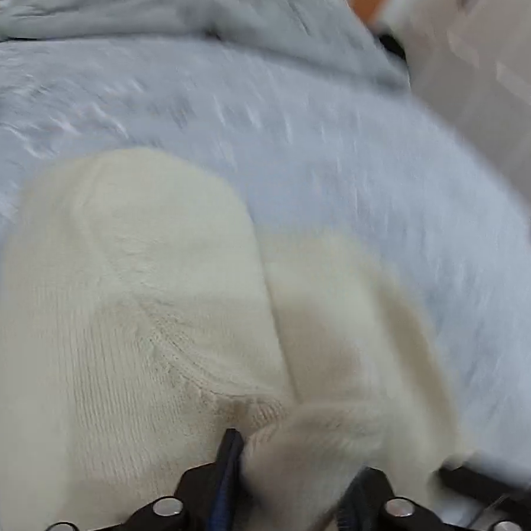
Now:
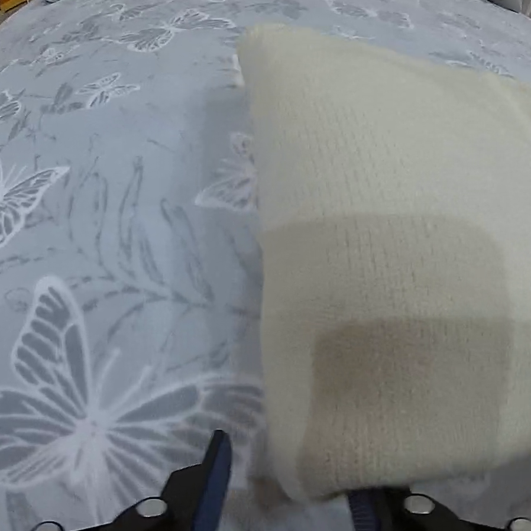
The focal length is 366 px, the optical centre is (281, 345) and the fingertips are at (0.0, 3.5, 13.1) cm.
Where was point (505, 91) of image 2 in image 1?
[338, 244]
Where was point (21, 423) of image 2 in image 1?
out of view
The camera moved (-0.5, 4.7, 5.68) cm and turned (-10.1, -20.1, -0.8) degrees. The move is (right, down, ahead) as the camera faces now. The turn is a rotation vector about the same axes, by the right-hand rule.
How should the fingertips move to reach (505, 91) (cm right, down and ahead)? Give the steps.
In image 1: (338, 244)
Lens distortion: too large to triangulate
Depth by eye ≈ 16.9 cm
Right of the camera ≈ 15.4 cm
Down from the camera ≈ -17.4 cm
Offset = (right, down, depth) - fingertips = (15.4, -17.4, 16.9) - (0.0, 3.5, 13.1) = (15.4, -20.9, 3.8) cm
Would closing now pinch that exact spot? no
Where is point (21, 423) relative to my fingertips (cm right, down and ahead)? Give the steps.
In image 1: out of view, so can't triangulate
Depth by eye ≈ 14.2 cm
Right of the camera ≈ -12.7 cm
Down from the camera ≈ 3.8 cm
Offset = (right, down, depth) - fingertips = (-12.7, 3.8, 14.2) - (0.0, 3.5, 13.1) = (-12.7, 0.3, 1.1) cm
Would closing now pinch that exact spot? no
